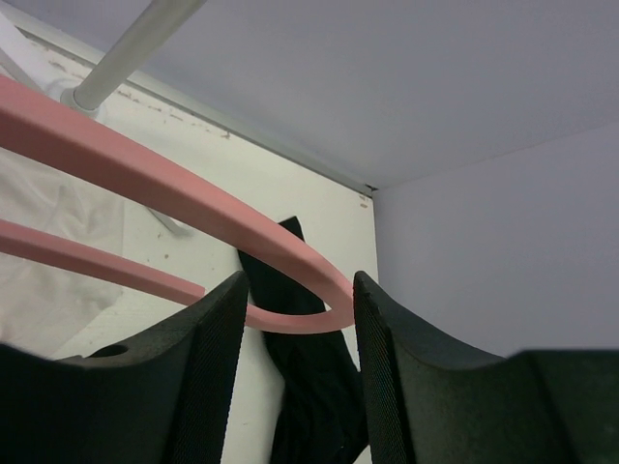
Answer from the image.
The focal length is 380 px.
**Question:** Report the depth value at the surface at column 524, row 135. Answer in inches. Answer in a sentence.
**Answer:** I'd estimate 28.6 in.

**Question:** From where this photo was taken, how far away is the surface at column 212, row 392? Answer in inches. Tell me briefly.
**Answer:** About 3.9 in.

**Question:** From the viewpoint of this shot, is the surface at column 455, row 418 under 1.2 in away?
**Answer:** No

